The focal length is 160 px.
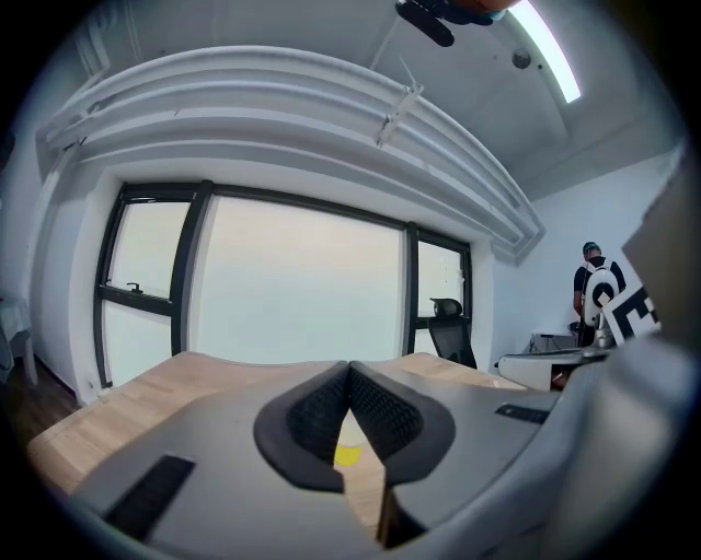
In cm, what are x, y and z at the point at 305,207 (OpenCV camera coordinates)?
(-31.3, -48.9, 113.9)

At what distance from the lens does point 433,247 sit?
1.499 m

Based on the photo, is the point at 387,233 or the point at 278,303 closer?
the point at 278,303

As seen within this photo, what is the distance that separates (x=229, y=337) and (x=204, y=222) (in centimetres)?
78.7

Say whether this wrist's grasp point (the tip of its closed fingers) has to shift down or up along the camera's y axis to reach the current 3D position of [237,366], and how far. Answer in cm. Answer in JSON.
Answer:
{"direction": "down", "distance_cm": 33.6}

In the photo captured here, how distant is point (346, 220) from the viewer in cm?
125.9

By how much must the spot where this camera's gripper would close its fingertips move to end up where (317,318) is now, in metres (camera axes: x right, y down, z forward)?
(-0.218, 0.257, 0.986)

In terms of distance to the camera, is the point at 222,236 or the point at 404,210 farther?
the point at 404,210

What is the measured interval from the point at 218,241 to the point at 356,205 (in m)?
1.014

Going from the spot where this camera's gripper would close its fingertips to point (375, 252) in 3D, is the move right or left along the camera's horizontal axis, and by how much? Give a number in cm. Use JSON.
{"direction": "right", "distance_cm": 21.3}

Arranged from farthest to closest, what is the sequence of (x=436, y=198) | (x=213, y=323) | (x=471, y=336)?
(x=471, y=336) → (x=436, y=198) → (x=213, y=323)

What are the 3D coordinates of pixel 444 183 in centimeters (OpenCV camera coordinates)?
(76.8, -72.4, 110.6)

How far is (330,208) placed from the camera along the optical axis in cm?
116.1

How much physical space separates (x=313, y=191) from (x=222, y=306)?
3.188 feet

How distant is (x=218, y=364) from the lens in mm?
526

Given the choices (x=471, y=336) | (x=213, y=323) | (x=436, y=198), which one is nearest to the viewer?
(x=213, y=323)

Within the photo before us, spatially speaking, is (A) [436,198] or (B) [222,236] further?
(A) [436,198]

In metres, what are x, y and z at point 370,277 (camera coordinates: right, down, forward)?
(0.179, 0.028, 1.273)

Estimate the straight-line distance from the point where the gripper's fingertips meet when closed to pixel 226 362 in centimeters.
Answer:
77.6

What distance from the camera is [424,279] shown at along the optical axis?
4.609 ft

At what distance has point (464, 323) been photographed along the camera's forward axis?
1140 mm

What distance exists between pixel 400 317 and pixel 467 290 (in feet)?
3.054

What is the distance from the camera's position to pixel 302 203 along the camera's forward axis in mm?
1105

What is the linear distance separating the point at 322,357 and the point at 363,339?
1.072 feet

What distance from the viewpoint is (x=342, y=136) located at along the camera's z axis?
810 mm

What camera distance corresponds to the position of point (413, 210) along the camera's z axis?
1.175 meters

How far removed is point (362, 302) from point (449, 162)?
46.08 inches
